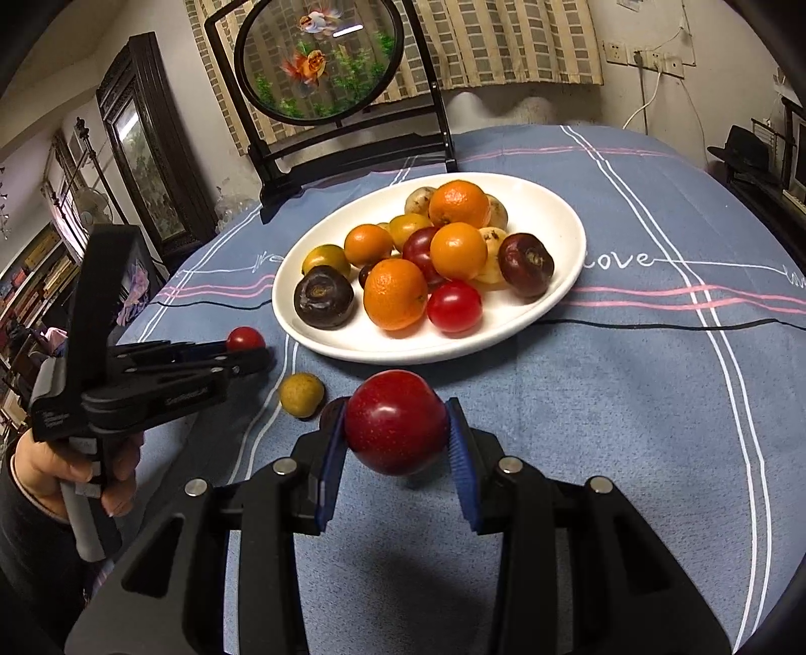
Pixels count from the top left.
<question>so where's the red plum relative to the camera? x, y, z please, in cm, axes x right, y down, z forward.</question>
<answer>[-0.1, 3.0, 9.8]</answer>
